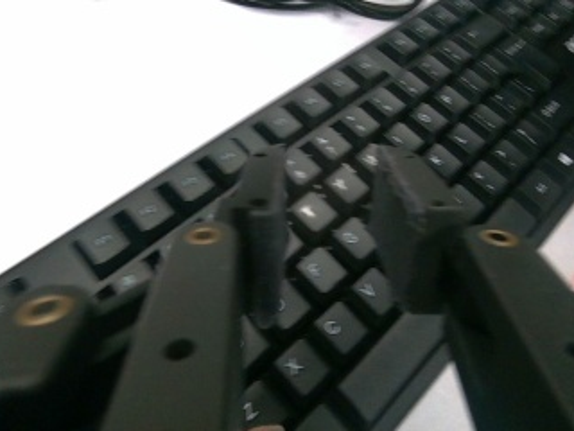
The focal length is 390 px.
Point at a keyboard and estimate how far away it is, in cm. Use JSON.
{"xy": [469, 88], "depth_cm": 19.2}
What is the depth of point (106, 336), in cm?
6.8
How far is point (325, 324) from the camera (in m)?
0.13
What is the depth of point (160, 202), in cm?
14.7
